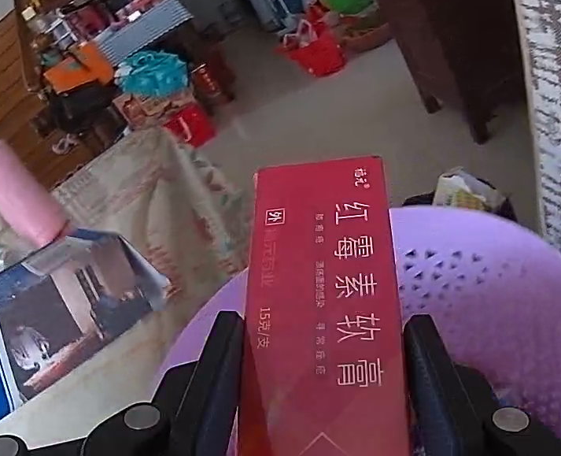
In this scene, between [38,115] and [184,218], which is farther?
[38,115]

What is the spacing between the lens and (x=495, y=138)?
1473 millimetres

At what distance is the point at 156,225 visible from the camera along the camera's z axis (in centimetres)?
44.9

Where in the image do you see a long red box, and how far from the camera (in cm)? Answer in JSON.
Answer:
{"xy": [326, 413], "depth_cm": 10.0}

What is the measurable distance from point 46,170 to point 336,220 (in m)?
3.569

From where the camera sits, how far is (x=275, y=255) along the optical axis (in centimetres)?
13.0

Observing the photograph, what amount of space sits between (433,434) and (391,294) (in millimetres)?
40

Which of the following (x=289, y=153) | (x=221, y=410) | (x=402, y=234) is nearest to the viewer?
(x=221, y=410)

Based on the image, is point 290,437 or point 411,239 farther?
point 411,239

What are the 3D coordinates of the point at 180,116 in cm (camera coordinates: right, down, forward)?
(-58.4, -63.8, 270.7)

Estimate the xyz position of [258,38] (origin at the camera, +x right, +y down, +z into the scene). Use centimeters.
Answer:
(-21.4, -166.6, 404.1)

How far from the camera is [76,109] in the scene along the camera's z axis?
102.39 inches

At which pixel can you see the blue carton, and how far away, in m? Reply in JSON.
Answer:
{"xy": [55, 326], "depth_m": 0.142}

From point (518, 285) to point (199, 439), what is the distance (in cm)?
19.4

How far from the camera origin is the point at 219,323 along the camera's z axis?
0.374 feet

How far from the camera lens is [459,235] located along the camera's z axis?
0.773 feet

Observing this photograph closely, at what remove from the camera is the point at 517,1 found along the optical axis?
1.229 ft

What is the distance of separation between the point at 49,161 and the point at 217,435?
3607 millimetres

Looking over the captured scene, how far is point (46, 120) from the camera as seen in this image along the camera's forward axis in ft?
10.851
